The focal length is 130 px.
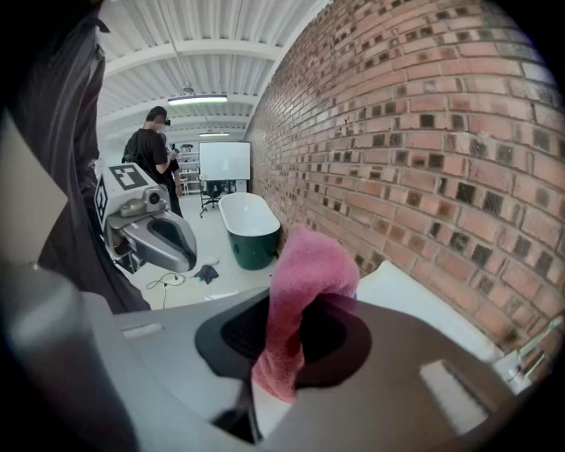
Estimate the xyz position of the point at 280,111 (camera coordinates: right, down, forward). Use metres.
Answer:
(-0.048, -1.243, 1.238)

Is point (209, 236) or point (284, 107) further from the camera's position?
point (209, 236)

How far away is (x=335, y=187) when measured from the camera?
2.126ft

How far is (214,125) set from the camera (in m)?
3.874

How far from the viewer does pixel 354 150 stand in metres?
0.497

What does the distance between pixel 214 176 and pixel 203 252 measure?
2.261 meters

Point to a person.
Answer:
[157, 151]

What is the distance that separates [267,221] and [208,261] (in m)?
0.957

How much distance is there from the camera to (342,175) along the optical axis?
590 millimetres

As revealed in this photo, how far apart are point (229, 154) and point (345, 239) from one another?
3.489 m

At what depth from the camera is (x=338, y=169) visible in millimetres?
605

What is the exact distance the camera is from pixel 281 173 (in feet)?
4.490

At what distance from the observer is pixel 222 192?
357.7 centimetres

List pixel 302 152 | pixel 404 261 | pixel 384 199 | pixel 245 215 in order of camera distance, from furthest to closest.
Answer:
pixel 245 215 → pixel 302 152 → pixel 384 199 → pixel 404 261

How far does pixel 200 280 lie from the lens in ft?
4.169

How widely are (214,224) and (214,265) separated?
4.258 ft

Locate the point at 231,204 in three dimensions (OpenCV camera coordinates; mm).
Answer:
(-812, -282, 1956)
